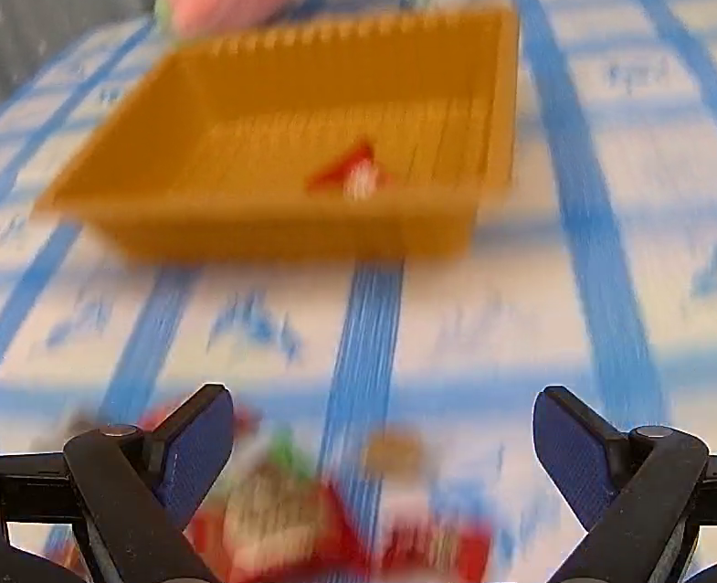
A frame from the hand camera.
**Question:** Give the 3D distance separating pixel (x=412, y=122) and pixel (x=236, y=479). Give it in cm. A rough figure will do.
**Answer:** 29 cm

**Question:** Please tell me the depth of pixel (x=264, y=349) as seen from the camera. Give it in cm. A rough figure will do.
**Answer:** 34 cm

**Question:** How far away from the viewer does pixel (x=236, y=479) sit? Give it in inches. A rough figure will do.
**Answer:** 11 in

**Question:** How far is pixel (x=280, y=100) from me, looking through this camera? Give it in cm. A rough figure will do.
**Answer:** 49 cm

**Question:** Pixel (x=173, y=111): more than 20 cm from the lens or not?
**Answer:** yes

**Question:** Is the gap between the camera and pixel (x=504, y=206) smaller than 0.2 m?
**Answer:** no

